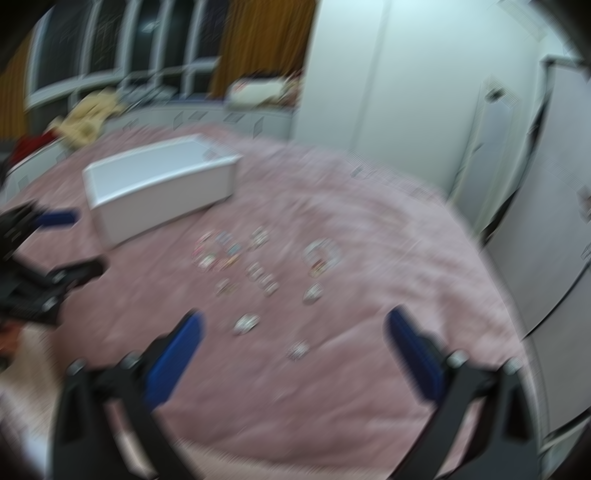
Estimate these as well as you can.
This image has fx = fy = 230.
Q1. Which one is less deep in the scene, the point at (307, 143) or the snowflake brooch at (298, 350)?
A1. the snowflake brooch at (298, 350)

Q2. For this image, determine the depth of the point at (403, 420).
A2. 189 mm

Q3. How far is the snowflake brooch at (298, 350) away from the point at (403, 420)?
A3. 166 mm

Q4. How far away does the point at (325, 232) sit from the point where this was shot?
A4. 448 mm

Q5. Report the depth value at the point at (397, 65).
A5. 935 mm

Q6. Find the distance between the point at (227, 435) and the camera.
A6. 170 mm

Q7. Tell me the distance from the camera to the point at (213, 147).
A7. 455 mm

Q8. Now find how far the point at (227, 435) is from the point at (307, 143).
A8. 1454 mm

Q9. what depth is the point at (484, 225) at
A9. 1409 mm

